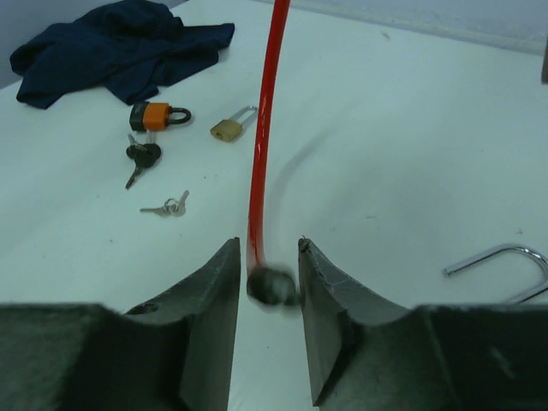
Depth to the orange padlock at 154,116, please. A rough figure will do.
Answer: 0.41 m
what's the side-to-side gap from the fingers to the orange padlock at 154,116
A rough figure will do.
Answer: left by 0.14 m
